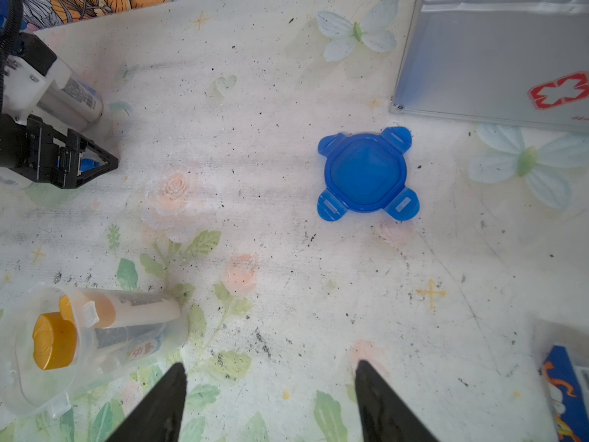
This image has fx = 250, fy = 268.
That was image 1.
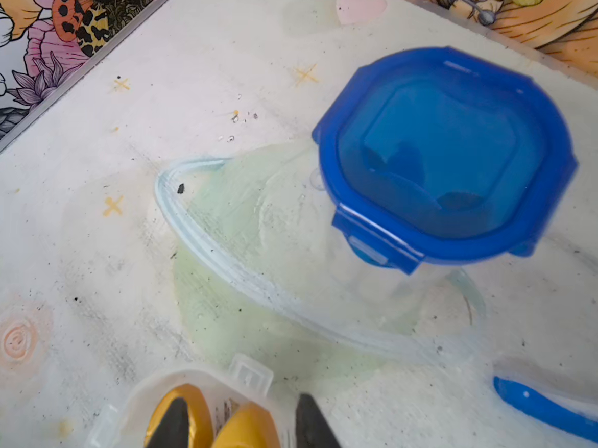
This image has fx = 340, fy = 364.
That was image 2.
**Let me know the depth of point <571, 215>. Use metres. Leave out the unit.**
0.284

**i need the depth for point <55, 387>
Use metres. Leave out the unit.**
0.242

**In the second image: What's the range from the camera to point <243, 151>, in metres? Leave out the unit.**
0.305

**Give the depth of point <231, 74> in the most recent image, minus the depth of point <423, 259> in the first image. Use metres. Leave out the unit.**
0.069

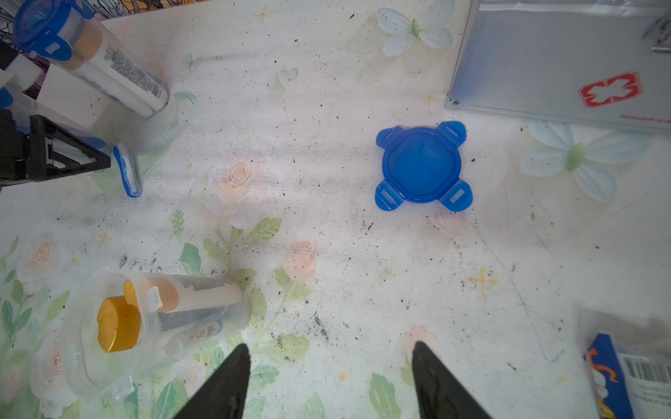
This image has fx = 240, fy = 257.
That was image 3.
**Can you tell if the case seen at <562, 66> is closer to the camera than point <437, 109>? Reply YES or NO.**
YES.

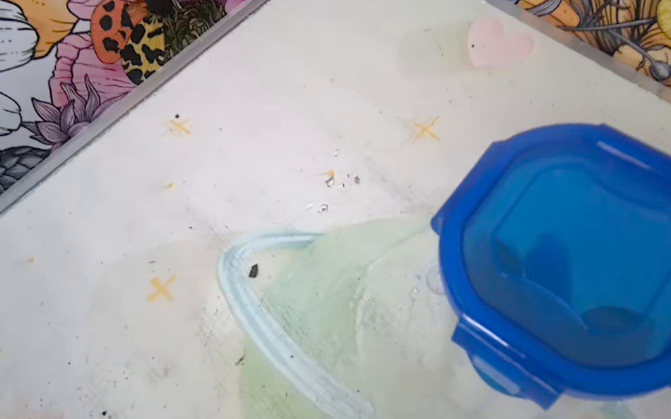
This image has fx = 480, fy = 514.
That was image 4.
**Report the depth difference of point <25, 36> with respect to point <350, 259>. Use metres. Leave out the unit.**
0.079

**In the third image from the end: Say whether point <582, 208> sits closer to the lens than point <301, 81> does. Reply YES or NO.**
YES.

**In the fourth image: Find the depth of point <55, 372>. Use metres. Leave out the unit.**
0.303

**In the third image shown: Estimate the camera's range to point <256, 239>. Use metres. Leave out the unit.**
0.312

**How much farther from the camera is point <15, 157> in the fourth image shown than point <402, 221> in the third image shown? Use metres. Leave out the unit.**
0.151

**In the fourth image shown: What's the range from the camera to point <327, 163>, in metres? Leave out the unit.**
0.353

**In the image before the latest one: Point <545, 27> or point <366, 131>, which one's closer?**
point <545, 27>

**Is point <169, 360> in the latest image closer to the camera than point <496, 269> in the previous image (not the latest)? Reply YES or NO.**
NO.

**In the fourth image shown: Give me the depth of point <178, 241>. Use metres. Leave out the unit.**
0.339

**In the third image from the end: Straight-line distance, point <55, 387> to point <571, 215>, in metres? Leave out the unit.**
0.402

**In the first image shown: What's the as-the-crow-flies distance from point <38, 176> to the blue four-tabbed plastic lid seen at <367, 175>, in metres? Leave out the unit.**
0.382

